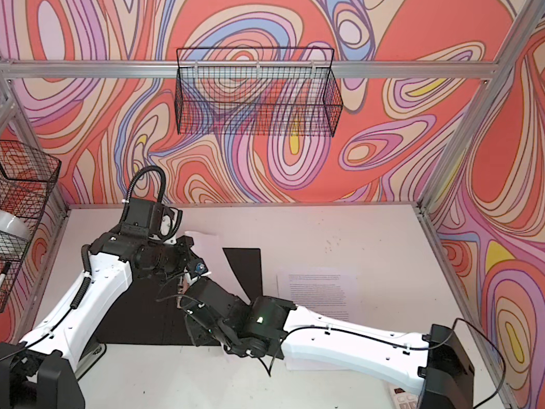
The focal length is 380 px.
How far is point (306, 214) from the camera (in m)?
1.23
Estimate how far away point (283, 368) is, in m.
0.89
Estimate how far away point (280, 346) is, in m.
0.53
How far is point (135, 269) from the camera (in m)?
0.61
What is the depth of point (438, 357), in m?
0.51
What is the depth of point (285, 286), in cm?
103.6
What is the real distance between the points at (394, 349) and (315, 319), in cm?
10.4
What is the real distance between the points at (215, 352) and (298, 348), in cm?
43.9
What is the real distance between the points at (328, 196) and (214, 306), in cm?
83.9
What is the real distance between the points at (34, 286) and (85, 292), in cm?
68.8
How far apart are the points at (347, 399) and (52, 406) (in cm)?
65.3
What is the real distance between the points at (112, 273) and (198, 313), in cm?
14.0
